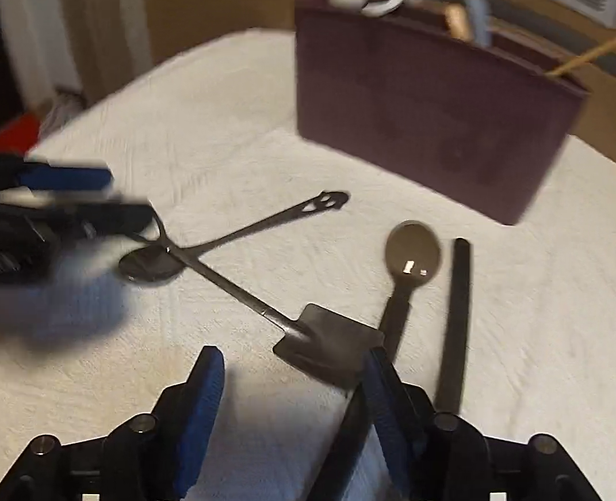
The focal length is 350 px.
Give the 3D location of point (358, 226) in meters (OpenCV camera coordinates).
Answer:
(0.029, -0.014, 0.201)

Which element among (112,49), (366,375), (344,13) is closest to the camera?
(366,375)

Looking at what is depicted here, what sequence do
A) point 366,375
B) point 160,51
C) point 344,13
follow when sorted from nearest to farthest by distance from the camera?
point 366,375 → point 344,13 → point 160,51

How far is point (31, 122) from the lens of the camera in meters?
1.366

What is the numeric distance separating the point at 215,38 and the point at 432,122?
1.712 ft

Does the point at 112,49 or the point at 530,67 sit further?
the point at 112,49

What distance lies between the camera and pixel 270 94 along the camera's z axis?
0.307m

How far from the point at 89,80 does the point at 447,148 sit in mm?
773

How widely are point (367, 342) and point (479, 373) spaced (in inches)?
2.24

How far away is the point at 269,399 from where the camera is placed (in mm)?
136

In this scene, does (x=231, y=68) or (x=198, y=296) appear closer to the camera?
(x=198, y=296)

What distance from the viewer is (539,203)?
0.227 meters

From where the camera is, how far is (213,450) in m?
0.120

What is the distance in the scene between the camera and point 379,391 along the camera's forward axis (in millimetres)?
98

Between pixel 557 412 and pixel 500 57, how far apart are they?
17.8cm

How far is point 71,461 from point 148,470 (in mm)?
23

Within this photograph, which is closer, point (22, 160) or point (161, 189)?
point (22, 160)

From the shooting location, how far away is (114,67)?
1.921ft

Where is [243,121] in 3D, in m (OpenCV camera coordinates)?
(-0.052, -0.106, 0.273)

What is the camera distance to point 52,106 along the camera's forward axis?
1.430m

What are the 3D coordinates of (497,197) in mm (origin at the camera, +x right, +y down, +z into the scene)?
(119, -34, 199)

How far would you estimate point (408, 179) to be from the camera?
23.1 centimetres

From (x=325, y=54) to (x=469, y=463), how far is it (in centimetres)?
21.7
